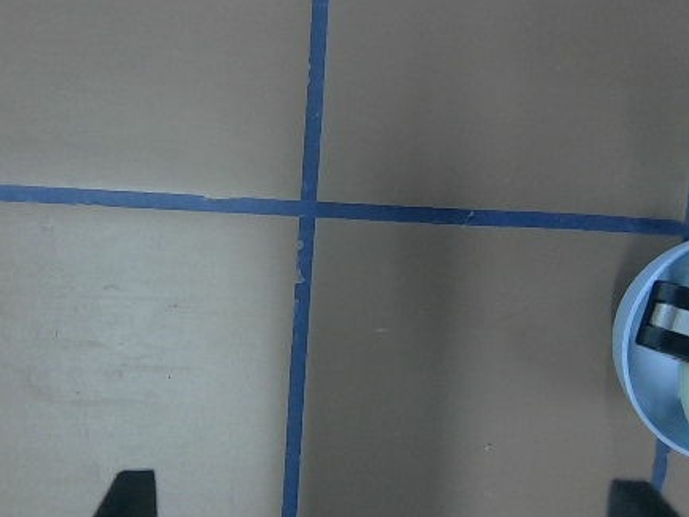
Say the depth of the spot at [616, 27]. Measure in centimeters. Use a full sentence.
From the lens, the spot at [616, 27] is about 45.7 centimeters away.
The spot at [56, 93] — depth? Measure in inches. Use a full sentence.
The spot at [56, 93] is at a depth of 17.1 inches.
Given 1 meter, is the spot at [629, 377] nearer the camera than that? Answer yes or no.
yes
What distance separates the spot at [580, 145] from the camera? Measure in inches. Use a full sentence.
From the viewpoint of this photo, the spot at [580, 145] is 18.3 inches away.
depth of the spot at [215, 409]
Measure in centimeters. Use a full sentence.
Seen from the camera, the spot at [215, 409] lies at a depth of 47.2 centimeters.
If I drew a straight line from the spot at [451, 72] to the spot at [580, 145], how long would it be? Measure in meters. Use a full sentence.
As the crow flies, the spot at [451, 72] to the spot at [580, 145] is 0.092 meters.
